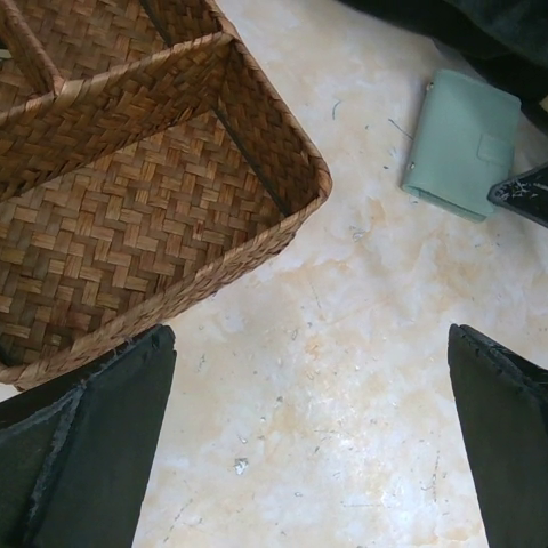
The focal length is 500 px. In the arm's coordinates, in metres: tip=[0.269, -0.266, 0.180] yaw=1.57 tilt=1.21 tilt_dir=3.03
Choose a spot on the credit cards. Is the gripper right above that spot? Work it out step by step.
Credit cards: pixel (464, 144)
Spot straight below the gripper: (231, 390)
Offset right in the image ≈ 0.169 m
Offset up in the image ≈ 0.194 m
Image right, in the arm's axes = (cos(yaw), sin(yaw)) = (cos(1.57), sin(1.57)) = (0.001, 1.000)
Image up, in the arm's axes = (-sin(yaw), cos(yaw)) = (-1.000, 0.001)
Move = offset right × image right + offset up × image up = 0.169 × (0.001, 1.000) + 0.194 × (-1.000, 0.001) = (-0.194, 0.169) m
New position = tip + move = (0.269, -0.266) + (-0.194, 0.169) = (0.075, -0.097) m
Distance to move = √((-0.194)² + 0.169²) = 0.257 m
Lined up (within 0.02 m)? 0.257 ≥ 0.02, so no
